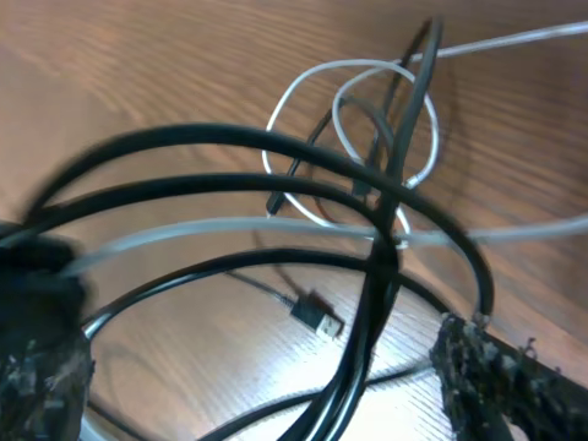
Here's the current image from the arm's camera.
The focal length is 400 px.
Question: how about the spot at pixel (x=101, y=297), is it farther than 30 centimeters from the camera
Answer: yes

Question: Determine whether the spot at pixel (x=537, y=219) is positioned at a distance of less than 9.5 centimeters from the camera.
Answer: no

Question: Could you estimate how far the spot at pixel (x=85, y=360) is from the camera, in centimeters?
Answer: Estimated at 9.0 centimeters.

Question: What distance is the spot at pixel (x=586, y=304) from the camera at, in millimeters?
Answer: The depth is 209 millimeters.

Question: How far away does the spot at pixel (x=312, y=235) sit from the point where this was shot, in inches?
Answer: 11.3 inches from the camera.

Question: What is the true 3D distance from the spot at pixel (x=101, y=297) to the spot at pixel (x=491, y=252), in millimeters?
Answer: Best guess: 356 millimeters.

